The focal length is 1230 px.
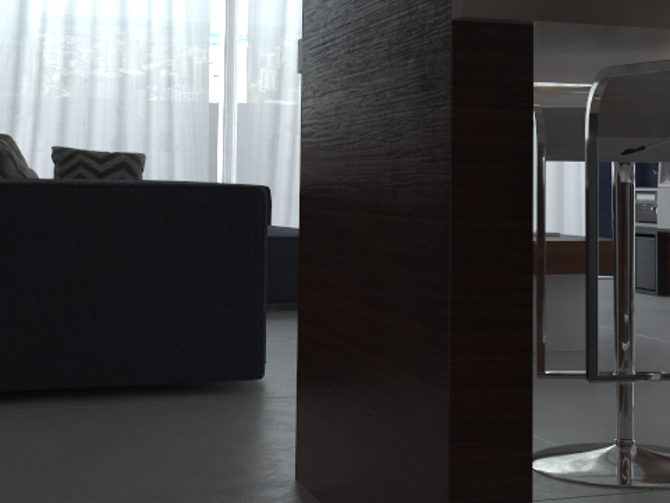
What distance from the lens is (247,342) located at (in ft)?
9.97

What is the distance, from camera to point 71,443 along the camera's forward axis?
2.47m

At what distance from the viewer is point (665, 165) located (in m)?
5.65

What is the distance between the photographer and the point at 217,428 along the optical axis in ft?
8.59

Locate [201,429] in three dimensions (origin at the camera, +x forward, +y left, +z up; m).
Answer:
(2.61, 0.27, -0.36)

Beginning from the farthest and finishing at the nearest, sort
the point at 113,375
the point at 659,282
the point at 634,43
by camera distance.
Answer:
the point at 659,282, the point at 113,375, the point at 634,43

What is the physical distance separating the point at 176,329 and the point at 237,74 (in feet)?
12.0

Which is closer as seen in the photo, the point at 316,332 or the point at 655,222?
the point at 316,332

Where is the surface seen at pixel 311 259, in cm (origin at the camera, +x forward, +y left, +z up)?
(208, 4, -1)

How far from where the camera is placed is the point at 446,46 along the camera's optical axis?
146cm

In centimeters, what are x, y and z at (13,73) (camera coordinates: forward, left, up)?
(604, 157, 87)

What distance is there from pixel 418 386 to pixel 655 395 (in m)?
1.61

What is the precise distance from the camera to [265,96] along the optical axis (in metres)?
6.40

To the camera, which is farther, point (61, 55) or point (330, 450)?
point (61, 55)

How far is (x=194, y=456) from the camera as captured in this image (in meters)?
2.36

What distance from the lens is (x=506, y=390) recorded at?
1490 millimetres

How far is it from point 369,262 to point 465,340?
12.7 inches

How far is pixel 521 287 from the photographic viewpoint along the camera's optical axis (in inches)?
58.6

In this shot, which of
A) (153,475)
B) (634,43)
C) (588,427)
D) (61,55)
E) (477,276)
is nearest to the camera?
(477,276)

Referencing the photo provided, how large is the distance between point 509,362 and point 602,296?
4365 millimetres

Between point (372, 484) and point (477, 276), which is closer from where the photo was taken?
point (477, 276)

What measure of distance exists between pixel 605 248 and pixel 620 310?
1536 millimetres

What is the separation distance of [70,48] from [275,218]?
4.40 ft
